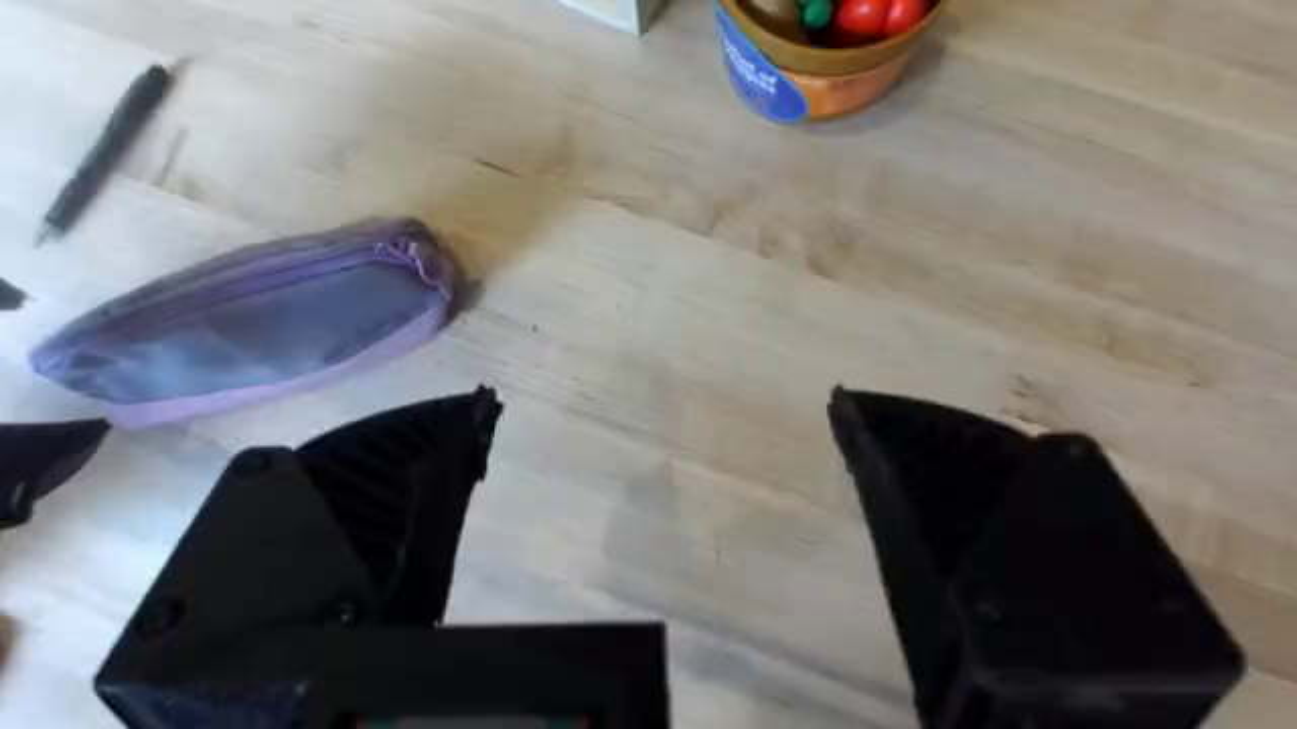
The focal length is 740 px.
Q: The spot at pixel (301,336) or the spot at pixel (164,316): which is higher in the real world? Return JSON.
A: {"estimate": "spot at pixel (164,316)"}
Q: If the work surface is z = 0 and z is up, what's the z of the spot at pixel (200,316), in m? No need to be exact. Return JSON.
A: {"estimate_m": 0.08}
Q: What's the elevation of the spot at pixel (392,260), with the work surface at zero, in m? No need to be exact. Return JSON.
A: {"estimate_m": 0.06}
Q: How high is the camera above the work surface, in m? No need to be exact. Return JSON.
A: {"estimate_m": 0.45}
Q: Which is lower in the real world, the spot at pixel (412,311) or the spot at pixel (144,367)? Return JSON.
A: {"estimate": "spot at pixel (412,311)"}
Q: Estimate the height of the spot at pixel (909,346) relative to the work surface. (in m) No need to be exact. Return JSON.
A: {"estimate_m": 0.00}
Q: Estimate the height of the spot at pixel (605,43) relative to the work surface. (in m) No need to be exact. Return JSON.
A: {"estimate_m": 0.00}
